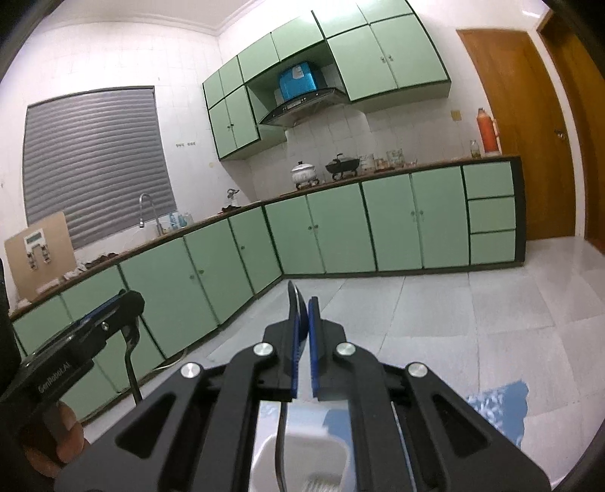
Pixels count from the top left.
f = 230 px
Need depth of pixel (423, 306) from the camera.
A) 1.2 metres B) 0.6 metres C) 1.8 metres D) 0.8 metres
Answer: A
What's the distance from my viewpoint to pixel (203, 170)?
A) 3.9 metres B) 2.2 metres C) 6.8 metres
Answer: B
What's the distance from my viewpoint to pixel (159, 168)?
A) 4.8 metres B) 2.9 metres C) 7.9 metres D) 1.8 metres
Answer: D
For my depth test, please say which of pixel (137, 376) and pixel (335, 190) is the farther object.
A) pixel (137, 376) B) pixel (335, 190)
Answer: B
